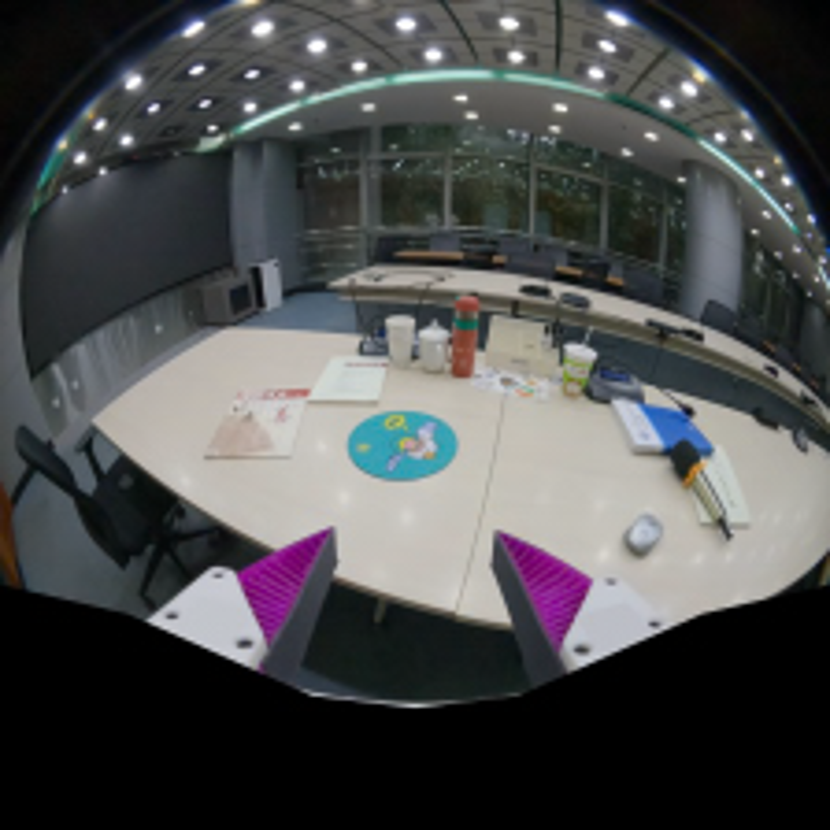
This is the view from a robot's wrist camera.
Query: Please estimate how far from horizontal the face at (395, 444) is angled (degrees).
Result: 1
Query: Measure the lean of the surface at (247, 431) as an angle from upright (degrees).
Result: 89
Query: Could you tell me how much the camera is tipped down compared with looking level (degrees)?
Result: 34
